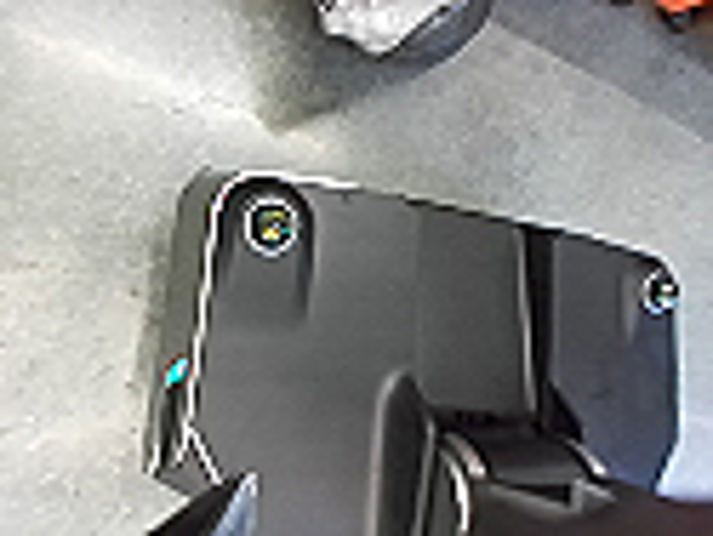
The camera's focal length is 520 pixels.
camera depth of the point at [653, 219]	117.8 centimeters.
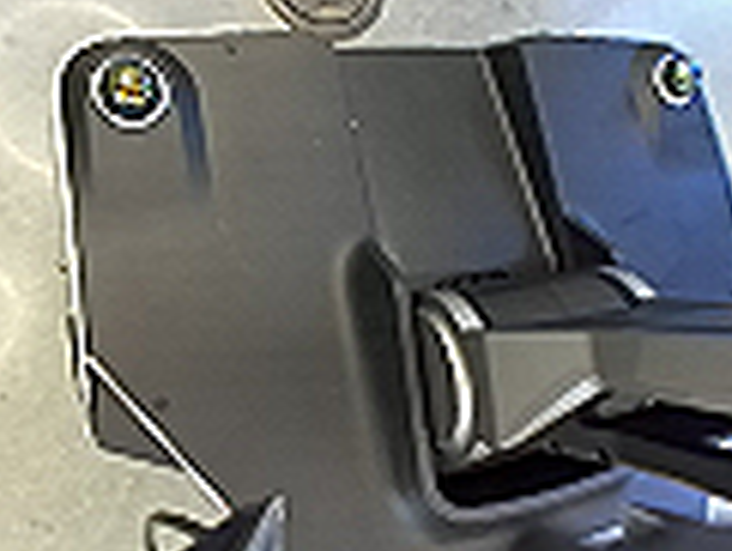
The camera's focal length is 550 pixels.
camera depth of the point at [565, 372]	30.8 centimeters.
